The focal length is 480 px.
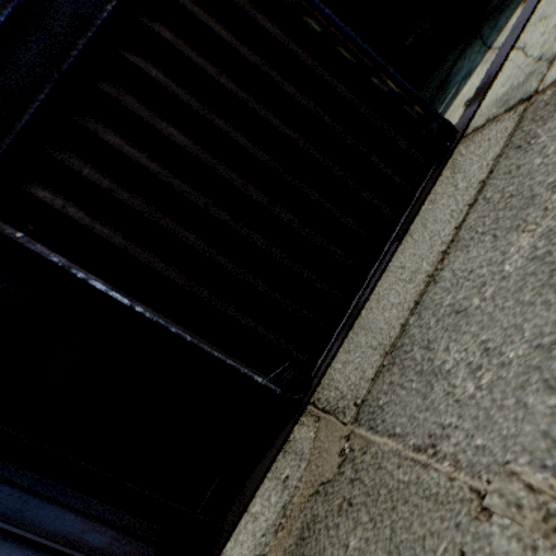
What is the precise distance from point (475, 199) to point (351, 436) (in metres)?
2.96

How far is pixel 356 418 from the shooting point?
467cm

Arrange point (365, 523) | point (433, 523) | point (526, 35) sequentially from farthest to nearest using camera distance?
point (526, 35), point (365, 523), point (433, 523)

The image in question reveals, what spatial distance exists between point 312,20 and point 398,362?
4.86 m

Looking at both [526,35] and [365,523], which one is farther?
[526,35]

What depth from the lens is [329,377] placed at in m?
6.05

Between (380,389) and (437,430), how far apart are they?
1.24 meters

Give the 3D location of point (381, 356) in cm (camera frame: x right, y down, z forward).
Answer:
(114, 86, 501)

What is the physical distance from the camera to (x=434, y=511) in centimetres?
284

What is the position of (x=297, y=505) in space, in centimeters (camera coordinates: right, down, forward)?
(21, 234, 465)

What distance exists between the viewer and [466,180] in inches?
234

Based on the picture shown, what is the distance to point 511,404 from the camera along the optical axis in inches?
111

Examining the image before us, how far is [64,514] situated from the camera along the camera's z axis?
5735mm

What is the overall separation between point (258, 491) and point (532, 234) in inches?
172

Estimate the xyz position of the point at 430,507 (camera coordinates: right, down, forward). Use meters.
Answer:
(1.01, 1.52, 2.90)

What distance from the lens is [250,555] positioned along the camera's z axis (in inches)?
194

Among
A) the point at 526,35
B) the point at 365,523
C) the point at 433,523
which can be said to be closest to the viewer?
the point at 433,523

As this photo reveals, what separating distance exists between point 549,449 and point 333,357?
395 cm

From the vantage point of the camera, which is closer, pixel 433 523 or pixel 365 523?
pixel 433 523

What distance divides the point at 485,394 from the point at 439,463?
59cm

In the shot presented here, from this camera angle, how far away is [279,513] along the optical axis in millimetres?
4920

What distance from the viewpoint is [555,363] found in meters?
2.71
